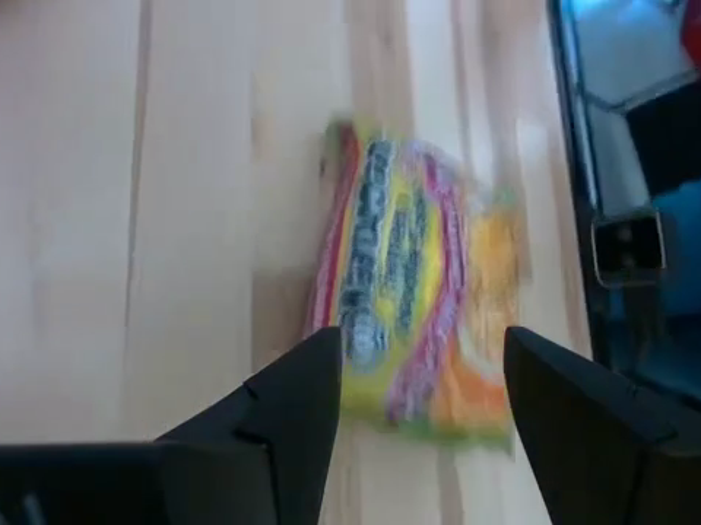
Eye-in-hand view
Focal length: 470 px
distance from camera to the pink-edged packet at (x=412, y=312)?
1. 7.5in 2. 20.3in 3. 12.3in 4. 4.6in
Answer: 1. 7.5in
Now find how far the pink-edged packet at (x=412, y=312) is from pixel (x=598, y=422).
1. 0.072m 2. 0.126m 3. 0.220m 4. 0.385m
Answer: 2. 0.126m
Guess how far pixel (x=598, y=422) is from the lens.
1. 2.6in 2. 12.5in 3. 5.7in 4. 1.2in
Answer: 1. 2.6in
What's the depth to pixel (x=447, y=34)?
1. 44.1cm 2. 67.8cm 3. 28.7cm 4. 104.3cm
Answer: 3. 28.7cm
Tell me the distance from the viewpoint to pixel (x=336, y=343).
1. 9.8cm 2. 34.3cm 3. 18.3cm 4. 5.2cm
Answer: 1. 9.8cm
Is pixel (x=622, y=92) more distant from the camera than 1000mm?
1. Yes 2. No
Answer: 1. Yes
